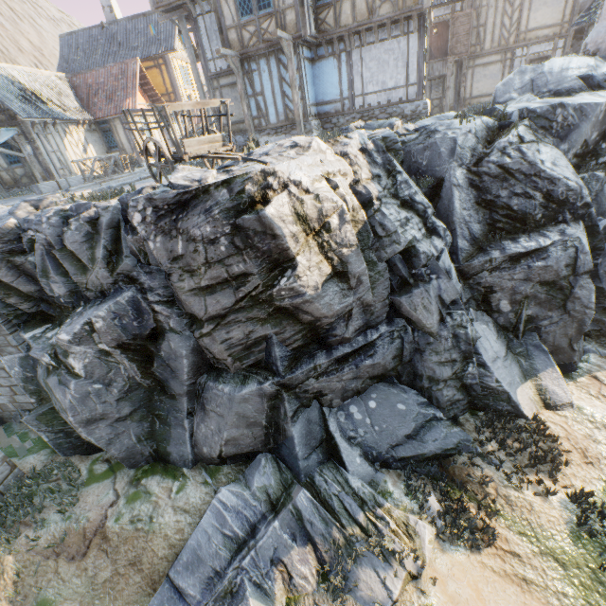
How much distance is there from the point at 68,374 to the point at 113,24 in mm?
29695

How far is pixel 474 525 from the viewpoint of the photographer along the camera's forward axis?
6613 mm

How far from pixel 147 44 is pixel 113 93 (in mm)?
6087

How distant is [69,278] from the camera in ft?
23.1

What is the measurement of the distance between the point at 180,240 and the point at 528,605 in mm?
9667

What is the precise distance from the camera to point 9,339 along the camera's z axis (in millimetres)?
8406

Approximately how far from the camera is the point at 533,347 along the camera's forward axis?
9.50 m

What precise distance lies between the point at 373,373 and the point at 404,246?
3.43 meters

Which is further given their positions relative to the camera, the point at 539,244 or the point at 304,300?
the point at 539,244

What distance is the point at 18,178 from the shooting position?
17562mm

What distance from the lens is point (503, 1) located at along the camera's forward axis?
18.0 metres

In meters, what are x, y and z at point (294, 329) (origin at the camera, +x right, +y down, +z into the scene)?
(-0.22, 0.65, 7.28)

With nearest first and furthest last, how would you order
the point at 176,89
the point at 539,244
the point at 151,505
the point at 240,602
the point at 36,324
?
the point at 240,602 < the point at 151,505 < the point at 36,324 < the point at 539,244 < the point at 176,89

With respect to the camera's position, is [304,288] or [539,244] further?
[539,244]

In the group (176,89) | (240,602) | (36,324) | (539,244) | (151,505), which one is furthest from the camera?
(176,89)

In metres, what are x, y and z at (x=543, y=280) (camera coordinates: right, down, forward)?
(7.19, -0.66, 9.04)

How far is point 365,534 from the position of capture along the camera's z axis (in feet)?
21.6

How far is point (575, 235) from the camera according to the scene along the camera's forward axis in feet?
29.3

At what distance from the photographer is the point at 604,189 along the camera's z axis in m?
10.8

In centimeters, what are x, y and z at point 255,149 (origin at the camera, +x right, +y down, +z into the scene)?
(-110, -353, 695)

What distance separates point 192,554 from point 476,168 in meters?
12.4

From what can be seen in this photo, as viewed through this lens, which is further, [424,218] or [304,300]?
[424,218]

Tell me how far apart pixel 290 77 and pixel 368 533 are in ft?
53.3
